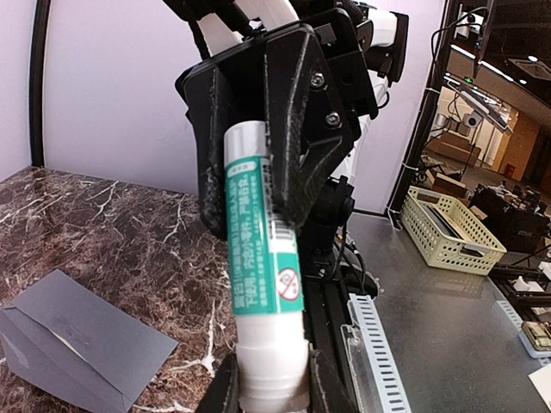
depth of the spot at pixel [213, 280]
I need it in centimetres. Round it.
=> 42 centimetres
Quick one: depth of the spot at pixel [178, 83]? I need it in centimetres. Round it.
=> 15 centimetres
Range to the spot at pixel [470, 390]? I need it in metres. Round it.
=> 0.29 metres
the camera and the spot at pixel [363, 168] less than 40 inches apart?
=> Yep
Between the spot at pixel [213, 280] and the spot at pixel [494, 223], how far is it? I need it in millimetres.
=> 3413 millimetres
